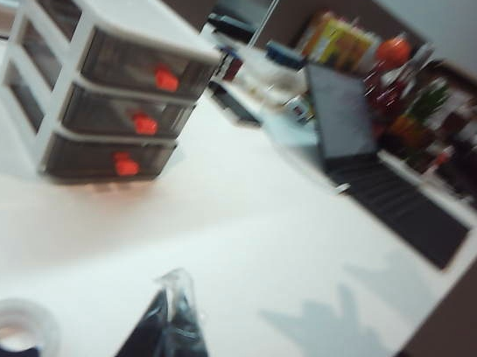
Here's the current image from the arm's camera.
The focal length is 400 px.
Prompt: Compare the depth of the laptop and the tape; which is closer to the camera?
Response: tape

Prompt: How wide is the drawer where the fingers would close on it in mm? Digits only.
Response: 37

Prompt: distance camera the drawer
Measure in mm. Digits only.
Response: 327

